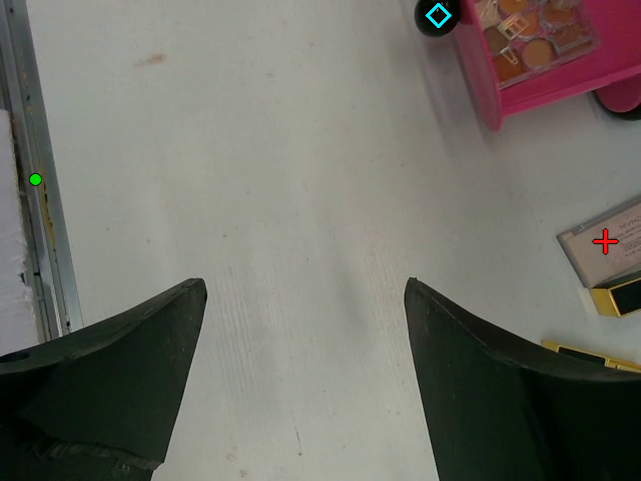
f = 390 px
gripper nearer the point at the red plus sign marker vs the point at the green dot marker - The point at the red plus sign marker.
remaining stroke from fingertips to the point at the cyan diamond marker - 19.6cm.
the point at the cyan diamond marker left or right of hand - Right.
